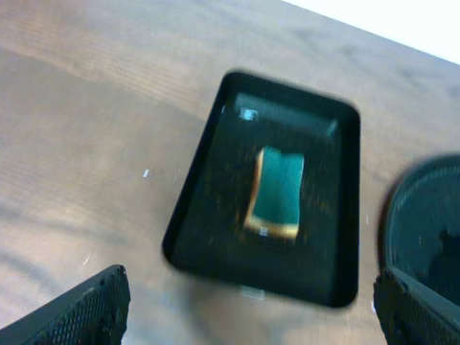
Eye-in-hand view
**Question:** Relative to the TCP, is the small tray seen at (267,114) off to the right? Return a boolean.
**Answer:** True

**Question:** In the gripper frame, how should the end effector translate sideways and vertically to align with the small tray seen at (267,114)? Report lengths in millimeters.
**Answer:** Right: 20 mm / down: 43 mm

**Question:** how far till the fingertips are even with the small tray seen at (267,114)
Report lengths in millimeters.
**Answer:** 345 mm

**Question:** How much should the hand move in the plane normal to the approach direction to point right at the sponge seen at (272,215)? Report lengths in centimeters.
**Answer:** Right: 2.1 cm / down: 10.8 cm

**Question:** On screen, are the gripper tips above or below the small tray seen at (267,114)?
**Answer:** Below

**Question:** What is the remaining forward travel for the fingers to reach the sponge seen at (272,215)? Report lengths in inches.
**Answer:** 7.8 in

